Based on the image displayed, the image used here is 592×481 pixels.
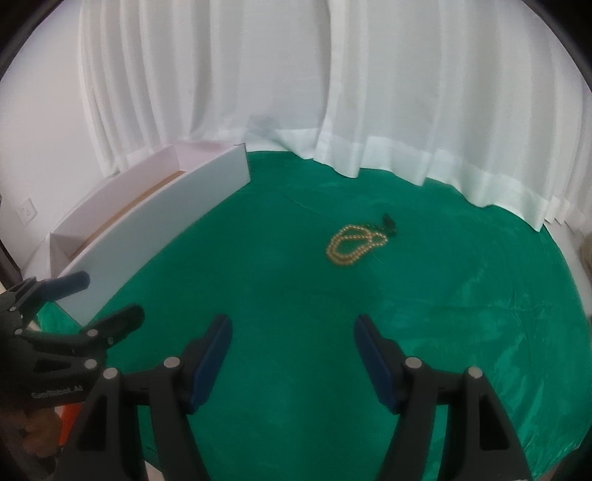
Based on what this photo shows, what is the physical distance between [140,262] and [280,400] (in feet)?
1.08

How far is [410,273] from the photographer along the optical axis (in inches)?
11.86

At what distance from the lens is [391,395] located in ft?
0.20

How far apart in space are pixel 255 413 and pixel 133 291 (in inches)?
11.05

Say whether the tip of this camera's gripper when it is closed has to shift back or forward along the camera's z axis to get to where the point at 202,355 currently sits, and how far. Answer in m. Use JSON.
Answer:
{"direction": "back", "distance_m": 0.051}

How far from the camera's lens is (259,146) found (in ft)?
2.11

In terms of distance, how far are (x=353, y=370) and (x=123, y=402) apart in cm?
22.1

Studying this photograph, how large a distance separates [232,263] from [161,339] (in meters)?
0.16

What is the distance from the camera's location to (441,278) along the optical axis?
28.7cm

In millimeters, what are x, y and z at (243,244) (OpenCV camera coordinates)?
(-80, -18, 373)

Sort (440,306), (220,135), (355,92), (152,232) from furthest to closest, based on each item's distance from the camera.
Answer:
(220,135) > (355,92) > (152,232) > (440,306)

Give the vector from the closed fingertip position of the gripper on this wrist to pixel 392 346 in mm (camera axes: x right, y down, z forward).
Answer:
(41, 2, -47)

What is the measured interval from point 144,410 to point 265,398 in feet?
0.50

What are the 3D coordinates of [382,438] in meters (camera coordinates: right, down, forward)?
(0.089, 0.181, 0.156)

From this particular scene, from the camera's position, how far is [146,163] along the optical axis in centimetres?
53.1

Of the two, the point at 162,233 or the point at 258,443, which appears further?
the point at 162,233

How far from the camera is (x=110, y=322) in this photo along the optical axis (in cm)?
10.0

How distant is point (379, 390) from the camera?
2.82 inches

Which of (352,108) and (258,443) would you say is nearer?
(258,443)

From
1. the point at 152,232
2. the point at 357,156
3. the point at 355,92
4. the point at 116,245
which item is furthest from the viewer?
the point at 357,156

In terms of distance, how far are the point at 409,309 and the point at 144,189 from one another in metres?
0.72

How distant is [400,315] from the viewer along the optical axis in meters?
0.26

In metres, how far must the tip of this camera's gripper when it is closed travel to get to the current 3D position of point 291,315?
0.15

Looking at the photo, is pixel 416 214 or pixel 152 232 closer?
pixel 152 232

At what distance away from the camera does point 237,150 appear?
0.45 meters

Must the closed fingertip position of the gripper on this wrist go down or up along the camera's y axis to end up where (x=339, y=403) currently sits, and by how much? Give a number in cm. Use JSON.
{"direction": "down", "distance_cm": 11.4}

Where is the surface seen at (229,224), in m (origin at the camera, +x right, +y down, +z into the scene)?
(-0.116, -0.057, 0.414)
